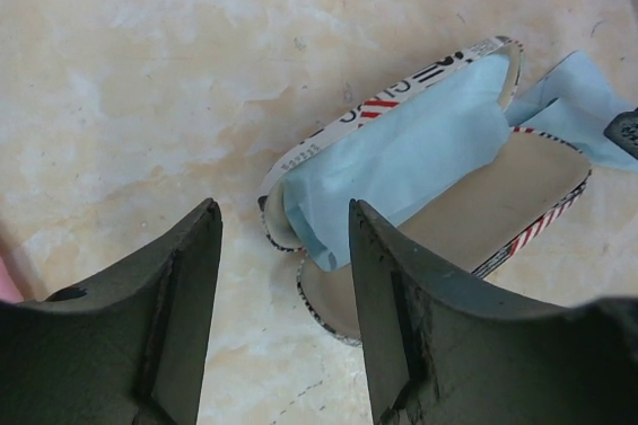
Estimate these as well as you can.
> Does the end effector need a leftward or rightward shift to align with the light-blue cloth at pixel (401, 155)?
right
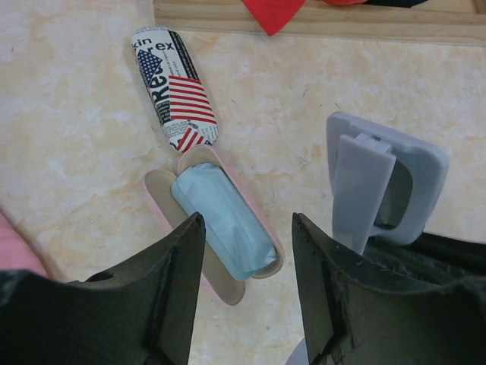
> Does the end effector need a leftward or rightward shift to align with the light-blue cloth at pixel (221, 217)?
left
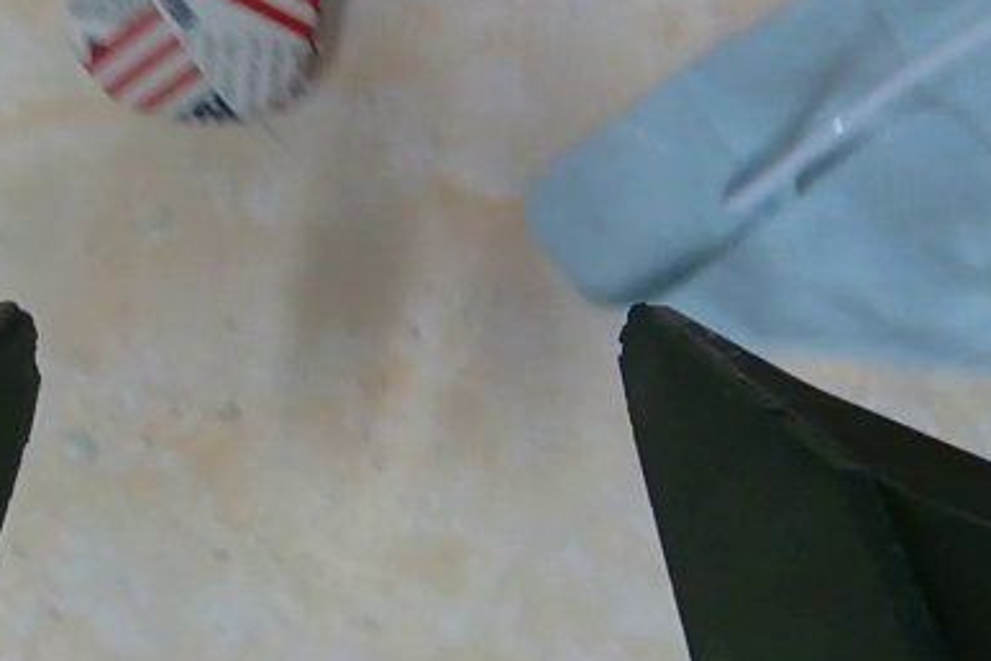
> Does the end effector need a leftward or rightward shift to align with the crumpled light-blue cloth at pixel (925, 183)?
right
